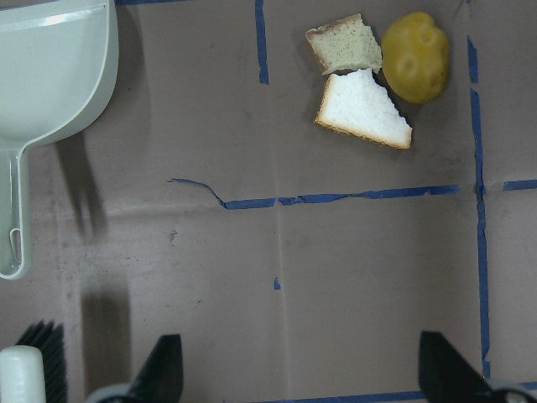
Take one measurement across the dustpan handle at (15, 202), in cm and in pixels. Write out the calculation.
Physical span ≈ 12.5 cm
Edges: (15, 149), (15, 279)
Span in pixels = 279 − 149 = 130 px
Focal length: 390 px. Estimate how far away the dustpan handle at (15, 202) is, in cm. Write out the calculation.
Depth = focal length × physical span ÷ span in pixels = 390 × 12.5 ÷ 130 = 37.5 cm
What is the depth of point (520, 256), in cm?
44.9
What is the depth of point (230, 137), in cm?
44.3
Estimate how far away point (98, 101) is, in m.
0.406
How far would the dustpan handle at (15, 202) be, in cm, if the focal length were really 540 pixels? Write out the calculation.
Depth = focal length × physical span ÷ span in pixels = 540 × 12.5 ÷ 130 = 51.9 cm
